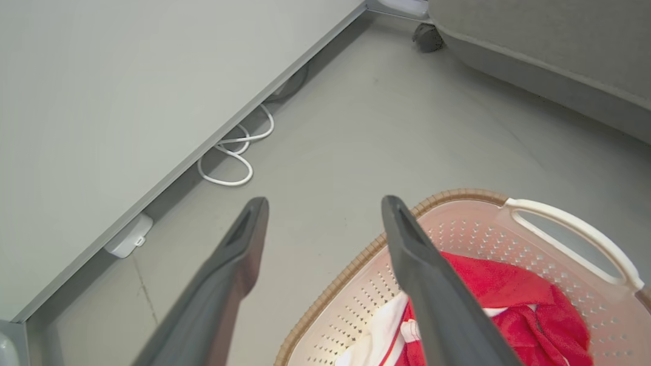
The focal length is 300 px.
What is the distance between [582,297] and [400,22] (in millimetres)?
670

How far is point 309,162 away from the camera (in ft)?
1.90

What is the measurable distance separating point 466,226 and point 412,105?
1.049 ft

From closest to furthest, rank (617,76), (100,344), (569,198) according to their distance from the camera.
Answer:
(617,76), (569,198), (100,344)

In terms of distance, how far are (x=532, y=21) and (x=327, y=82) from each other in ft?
1.36

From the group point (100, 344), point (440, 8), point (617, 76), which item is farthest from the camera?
point (100, 344)

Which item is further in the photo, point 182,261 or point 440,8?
point 182,261

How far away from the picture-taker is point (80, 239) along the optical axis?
1.685 ft

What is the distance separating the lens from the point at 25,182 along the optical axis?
16.41 inches

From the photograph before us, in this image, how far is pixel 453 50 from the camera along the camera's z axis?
502mm

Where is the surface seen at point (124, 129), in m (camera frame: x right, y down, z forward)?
(-0.318, -0.084, 0.470)

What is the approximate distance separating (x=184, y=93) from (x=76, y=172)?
0.674 ft

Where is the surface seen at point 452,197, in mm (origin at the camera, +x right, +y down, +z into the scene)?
(128, 15, 295)

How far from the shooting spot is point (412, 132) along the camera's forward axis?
54.3 centimetres

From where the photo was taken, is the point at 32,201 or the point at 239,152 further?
the point at 239,152

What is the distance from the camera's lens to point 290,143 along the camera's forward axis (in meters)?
0.62

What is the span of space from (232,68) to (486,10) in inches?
16.36

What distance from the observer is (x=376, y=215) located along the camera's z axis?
483 millimetres

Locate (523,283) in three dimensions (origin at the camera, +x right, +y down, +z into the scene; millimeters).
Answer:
(208, 105, 302)

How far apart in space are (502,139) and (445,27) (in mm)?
204

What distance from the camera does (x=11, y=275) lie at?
1.524 feet

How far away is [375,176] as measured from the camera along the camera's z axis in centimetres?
51.9

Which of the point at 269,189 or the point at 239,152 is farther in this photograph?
the point at 239,152
